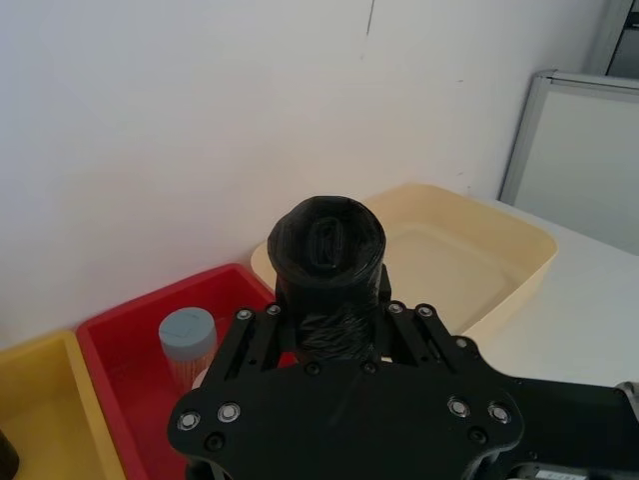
the point at column 354, row 349 distance from lens: 161 mm
nearer the camera, the point at column 507, row 31 or the point at column 323, row 395: the point at column 323, row 395
distance from camera to the point at column 88, row 370: 343 mm
depth of the point at column 244, row 455: 91 mm
viewer distance to the point at column 198, row 252: 440 mm
the point at column 138, row 235 camera distance: 384 mm
distance the point at column 198, row 252 to the point at column 88, row 370: 156 mm
